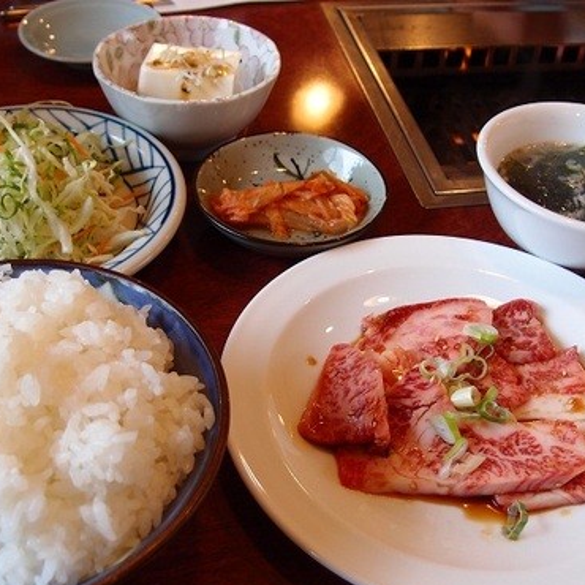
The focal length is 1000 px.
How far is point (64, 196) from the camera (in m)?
0.567
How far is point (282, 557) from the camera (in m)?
0.448
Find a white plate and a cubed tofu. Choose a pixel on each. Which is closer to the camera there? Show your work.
White plate: at (437, 530), depth ≈ 45.8 cm
Cubed tofu: at (187, 73), depth ≈ 61.8 cm
Compare the depths: 45.8 < 61.8
Closer: white plate
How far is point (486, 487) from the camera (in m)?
0.468
